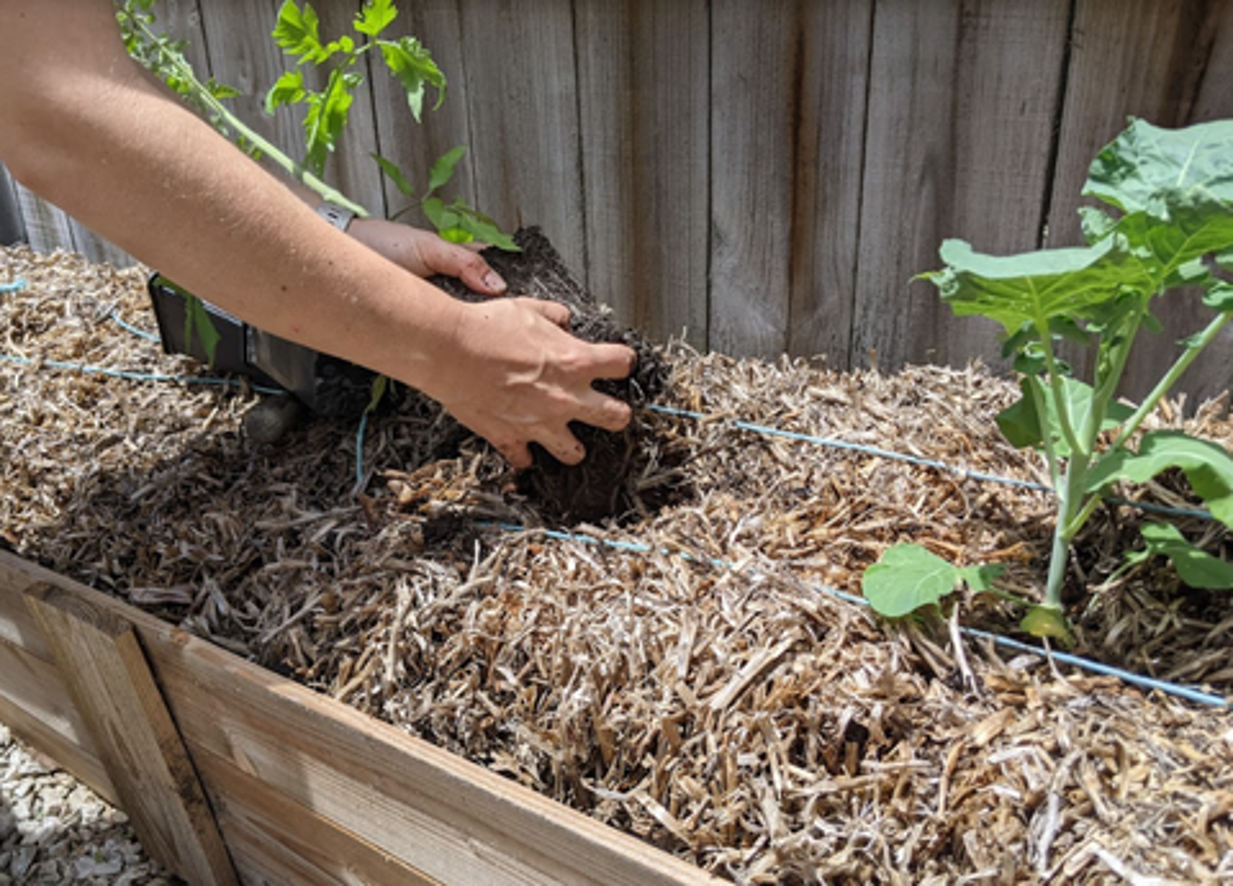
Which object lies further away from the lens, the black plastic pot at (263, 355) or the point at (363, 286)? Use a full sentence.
From the camera's viewpoint, the farther of the black plastic pot at (263, 355) and the point at (363, 286) is the black plastic pot at (263, 355).
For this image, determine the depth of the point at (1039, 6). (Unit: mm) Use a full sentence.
The point at (1039, 6) lies at roughly 962 millimetres from the camera.
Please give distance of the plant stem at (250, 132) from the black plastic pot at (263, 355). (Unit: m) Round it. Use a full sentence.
The distance separating the plant stem at (250, 132) and the black plastic pot at (263, 355) is roughly 0.19 metres.
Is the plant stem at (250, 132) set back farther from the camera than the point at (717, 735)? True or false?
true
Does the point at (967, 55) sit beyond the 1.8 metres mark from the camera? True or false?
false
